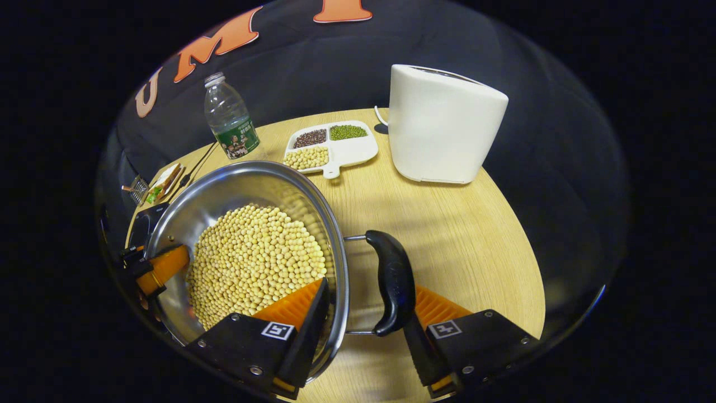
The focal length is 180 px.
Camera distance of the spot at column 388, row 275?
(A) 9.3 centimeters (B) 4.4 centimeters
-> (A) 9.3 centimeters
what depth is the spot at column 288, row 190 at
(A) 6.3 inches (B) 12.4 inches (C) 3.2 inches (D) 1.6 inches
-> (A) 6.3 inches
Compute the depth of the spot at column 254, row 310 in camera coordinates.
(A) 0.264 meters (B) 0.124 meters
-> (B) 0.124 meters
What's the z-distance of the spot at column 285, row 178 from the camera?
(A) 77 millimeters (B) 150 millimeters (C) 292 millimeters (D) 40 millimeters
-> (B) 150 millimeters
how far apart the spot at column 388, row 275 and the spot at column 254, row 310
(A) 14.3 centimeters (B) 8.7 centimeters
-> (A) 14.3 centimeters
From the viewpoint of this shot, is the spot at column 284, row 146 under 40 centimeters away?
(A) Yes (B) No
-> (A) Yes
